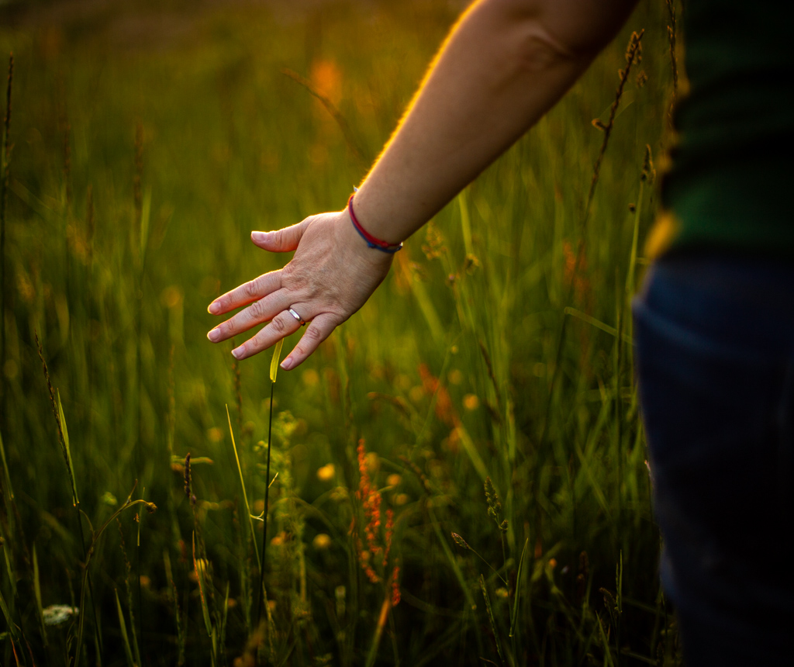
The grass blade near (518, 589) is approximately 0.5 centimeters in width.
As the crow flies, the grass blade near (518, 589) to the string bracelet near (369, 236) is 35.9 centimeters.
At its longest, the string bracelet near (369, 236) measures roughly 5.9 centimeters.
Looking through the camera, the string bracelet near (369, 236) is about 52.0 centimeters away.
